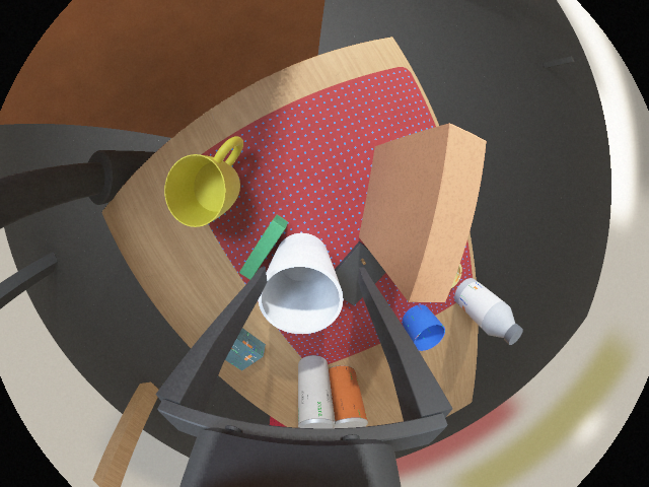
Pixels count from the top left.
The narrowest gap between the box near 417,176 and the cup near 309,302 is 4.2 centimeters.
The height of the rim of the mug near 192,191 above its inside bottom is 5.9 centimeters.
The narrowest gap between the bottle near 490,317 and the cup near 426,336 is 5.4 centimeters.
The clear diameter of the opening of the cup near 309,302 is 7.1 centimeters.
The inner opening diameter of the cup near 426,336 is 5.2 centimeters.
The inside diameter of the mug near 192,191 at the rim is 7.2 centimeters.
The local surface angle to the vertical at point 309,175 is 90 degrees.
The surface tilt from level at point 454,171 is 0 degrees.
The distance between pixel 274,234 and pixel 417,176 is 16.0 centimeters.
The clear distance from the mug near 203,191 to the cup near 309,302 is 7.2 centimeters.
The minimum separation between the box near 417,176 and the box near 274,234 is 9.4 centimeters.
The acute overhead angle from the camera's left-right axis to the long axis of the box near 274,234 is 53 degrees.
